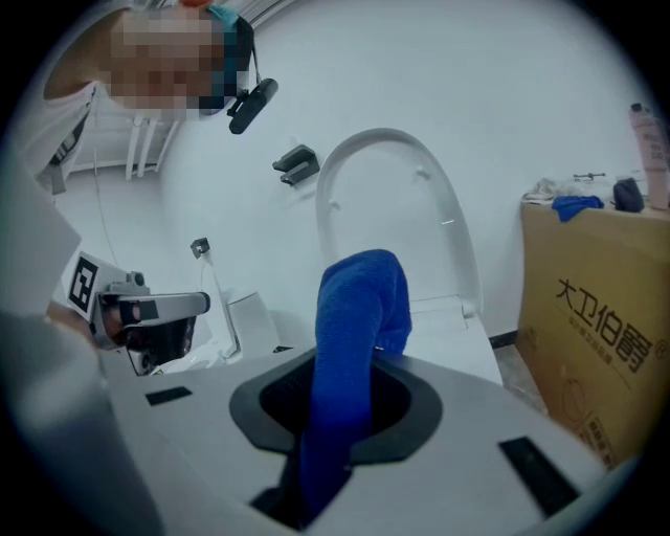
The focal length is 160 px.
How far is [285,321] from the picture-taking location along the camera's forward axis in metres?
0.979

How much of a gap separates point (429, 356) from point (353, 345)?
0.289 m

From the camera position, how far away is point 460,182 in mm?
425

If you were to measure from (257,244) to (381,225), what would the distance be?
0.753 metres

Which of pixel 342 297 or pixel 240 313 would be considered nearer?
pixel 342 297

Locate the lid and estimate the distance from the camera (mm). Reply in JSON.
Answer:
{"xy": [398, 210], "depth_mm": 377}

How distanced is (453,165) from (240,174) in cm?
106.0

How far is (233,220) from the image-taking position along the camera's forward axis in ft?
2.927

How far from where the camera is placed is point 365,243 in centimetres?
43.1

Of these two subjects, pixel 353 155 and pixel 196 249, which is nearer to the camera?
pixel 353 155

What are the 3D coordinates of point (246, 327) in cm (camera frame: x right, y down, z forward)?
(-40.8, 25.9, 62.8)

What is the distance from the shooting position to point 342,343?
0.077 metres

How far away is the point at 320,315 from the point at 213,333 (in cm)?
100.5

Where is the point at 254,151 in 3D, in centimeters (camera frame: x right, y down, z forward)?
(-45.2, -64.4, 68.6)

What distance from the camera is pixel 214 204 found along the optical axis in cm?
93.5

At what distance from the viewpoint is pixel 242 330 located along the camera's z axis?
1.994 ft

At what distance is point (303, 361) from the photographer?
79 millimetres

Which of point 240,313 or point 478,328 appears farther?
point 240,313
